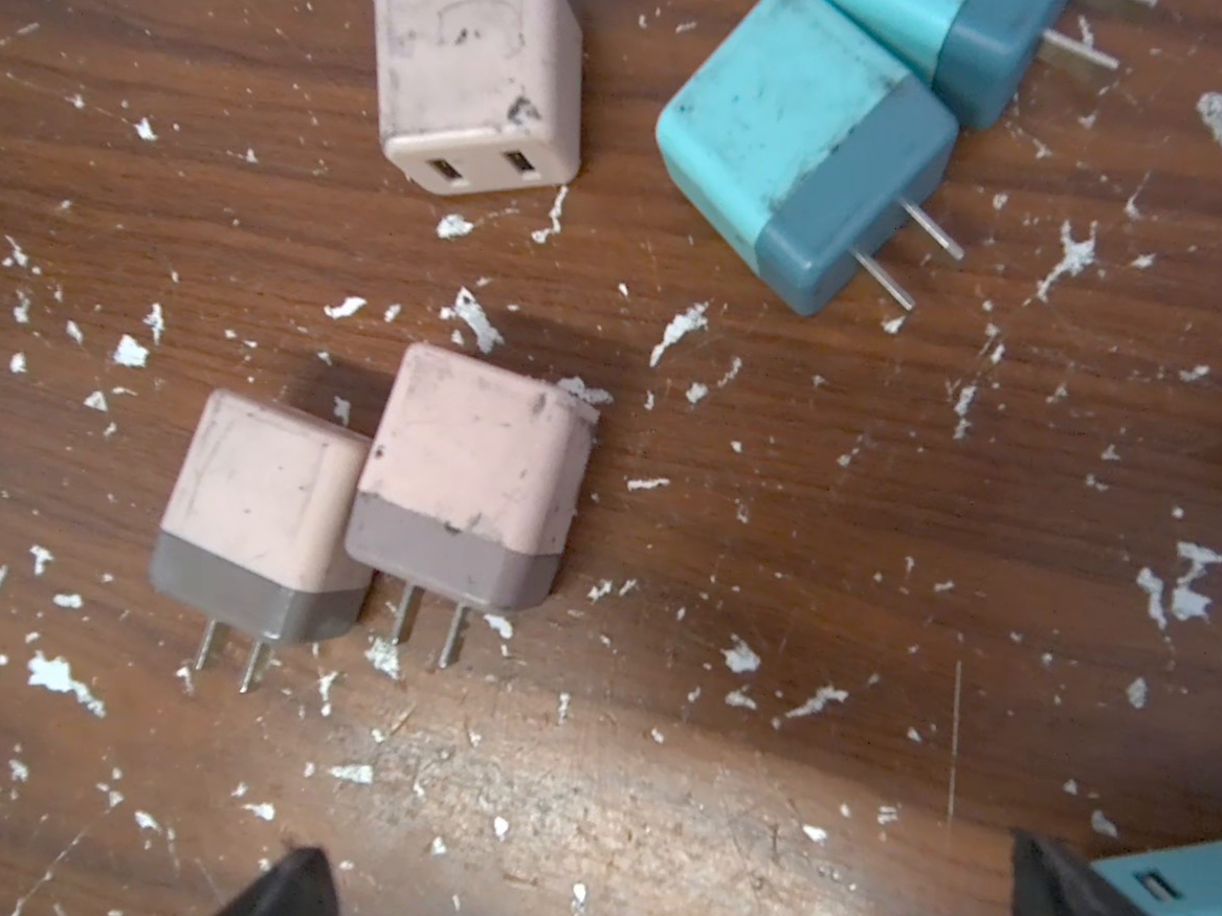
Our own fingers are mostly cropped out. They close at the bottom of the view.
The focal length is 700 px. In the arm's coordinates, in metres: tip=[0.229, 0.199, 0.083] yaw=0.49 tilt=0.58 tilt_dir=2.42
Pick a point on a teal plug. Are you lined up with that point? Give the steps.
Teal plug: pixel (802, 133)
Where the gripper would land: (712, 750)
Error right in the image ≈ 0.021 m
Error up in the image ≈ 0.117 m
Image right, in the arm's axes = (cos(yaw), sin(yaw)) = (cos(0.49), sin(0.49)) = (0.882, 0.471)
Image up, in the arm's axes = (-sin(yaw), cos(yaw)) = (-0.471, 0.882)
Move = error right · image right + error up · image up = 0.021 · (0.882, 0.471) + 0.117 · (-0.471, 0.882) = (-0.037, 0.113) m
Target = tip + move = (0.229, 0.199) + (-0.037, 0.113) = (0.192, 0.312) m
Distance to move = √((-0.037)² + 0.113²) = 0.119 m
Lined up (within 0.02 m)? 0.119 ≥ 0.02, so no
